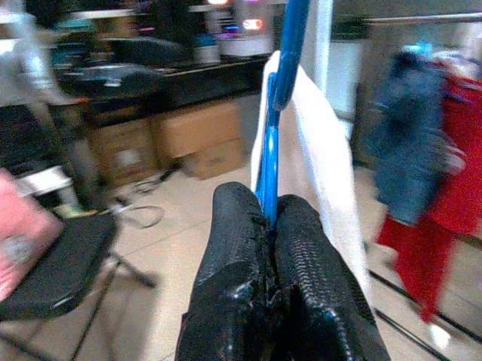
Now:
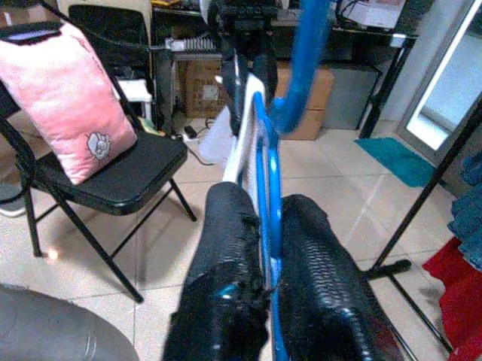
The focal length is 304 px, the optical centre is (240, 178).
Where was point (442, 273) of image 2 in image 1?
[390, 240]
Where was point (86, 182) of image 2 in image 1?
[14, 293]
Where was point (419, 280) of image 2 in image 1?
[378, 255]
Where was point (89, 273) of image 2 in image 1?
out of view
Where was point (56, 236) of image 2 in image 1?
out of view
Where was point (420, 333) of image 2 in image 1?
[394, 302]
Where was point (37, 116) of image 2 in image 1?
out of view
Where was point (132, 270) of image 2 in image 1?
out of view
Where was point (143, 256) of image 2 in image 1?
[109, 347]
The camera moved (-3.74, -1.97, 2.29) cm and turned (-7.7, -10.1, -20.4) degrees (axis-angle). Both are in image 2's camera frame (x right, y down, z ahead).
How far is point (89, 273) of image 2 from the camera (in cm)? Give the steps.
In image 1: out of view, so can't triangulate
Depth by eye: about 105.2 cm
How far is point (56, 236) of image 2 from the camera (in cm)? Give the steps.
In image 1: out of view, so can't triangulate
Depth by eye: about 116.8 cm
